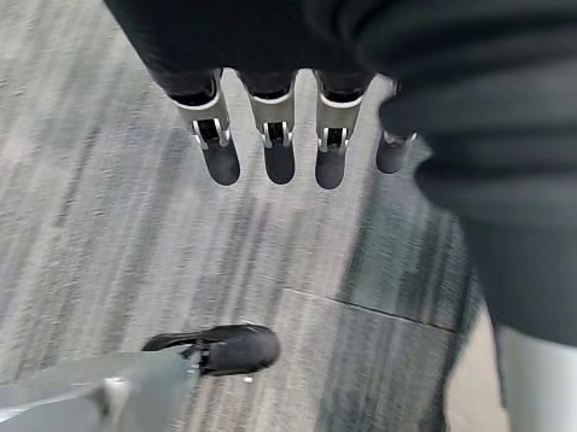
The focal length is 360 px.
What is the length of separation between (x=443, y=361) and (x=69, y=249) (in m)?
0.600

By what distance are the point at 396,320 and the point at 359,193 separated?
21.1cm

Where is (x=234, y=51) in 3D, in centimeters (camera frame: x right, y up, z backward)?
(-1.2, 3.6, -8.1)

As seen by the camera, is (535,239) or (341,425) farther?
(341,425)

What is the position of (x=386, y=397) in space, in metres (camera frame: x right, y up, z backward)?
(0.152, -0.281, -0.559)

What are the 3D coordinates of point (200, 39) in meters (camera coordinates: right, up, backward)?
(-0.019, 0.038, -0.079)

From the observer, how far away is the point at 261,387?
543 mm

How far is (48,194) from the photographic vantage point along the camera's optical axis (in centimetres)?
55.4

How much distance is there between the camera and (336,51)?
0.265 feet

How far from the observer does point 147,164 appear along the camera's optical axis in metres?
0.578

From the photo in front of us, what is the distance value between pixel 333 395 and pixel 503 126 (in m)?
0.580

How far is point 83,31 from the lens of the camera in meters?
0.602

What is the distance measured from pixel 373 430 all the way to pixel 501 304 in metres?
0.589

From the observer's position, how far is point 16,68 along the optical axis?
1.906ft

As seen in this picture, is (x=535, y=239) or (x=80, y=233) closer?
(x=535, y=239)

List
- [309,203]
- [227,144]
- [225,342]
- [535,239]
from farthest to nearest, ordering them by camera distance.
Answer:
[309,203]
[225,342]
[227,144]
[535,239]

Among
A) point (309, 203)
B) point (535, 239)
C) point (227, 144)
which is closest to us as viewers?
point (535, 239)

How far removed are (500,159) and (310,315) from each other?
0.538 meters

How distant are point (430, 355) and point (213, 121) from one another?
1.829 feet

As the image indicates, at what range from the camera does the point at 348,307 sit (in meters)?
0.572

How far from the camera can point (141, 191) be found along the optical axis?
0.570m

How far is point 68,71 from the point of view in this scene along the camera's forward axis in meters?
0.588

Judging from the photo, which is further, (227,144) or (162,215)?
(162,215)
